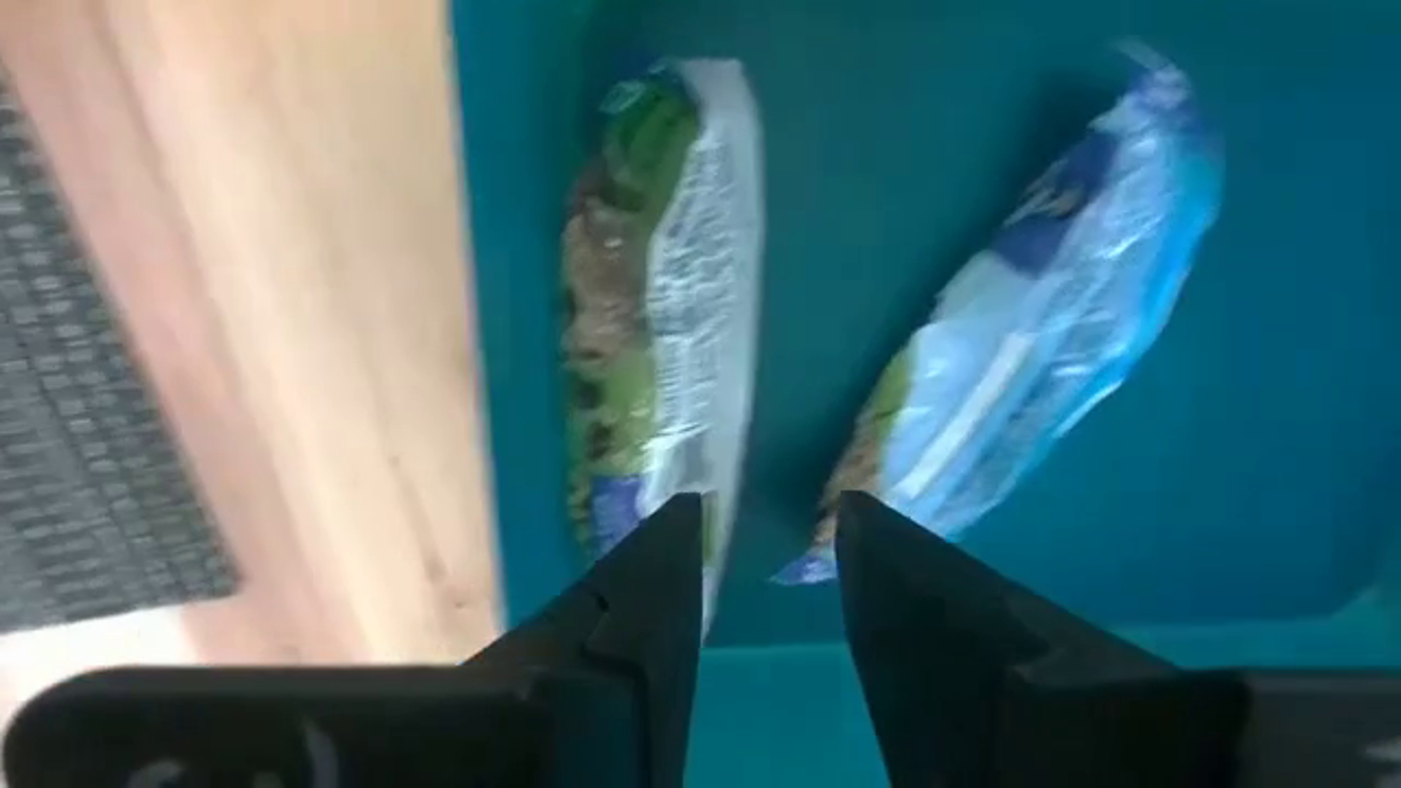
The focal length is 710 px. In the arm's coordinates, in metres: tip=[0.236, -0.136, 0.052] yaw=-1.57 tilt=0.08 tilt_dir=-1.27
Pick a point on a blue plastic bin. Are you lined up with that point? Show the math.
Blue plastic bin: at (1198, 526)
Spot straight below the gripper: (736, 420)
Gap right in the image ≈ 0.138 m
Gap up in the image ≈ -0.047 m
Image right, in the arm's axes = (cos(yaw), sin(yaw)) = (cos(-1.57), sin(-1.57)) = (0.001, -1.000)
Image up, in the arm's axes = (-sin(yaw), cos(yaw)) = (1.000, 0.001)
Move = gap right × image right + gap up × image up = 0.138 × (0.001, -1.000) + (-0.047) × (1.000, 0.001) = (-0.047, -0.138) m
Target = tip + move = (0.236, -0.136) + (-0.047, -0.138) = (0.189, -0.274) m
Length of the move = √((-0.047)² + (-0.138)²) = 0.146 m
Lined up (within 0.02 m)? 0.146 ≥ 0.02, so no
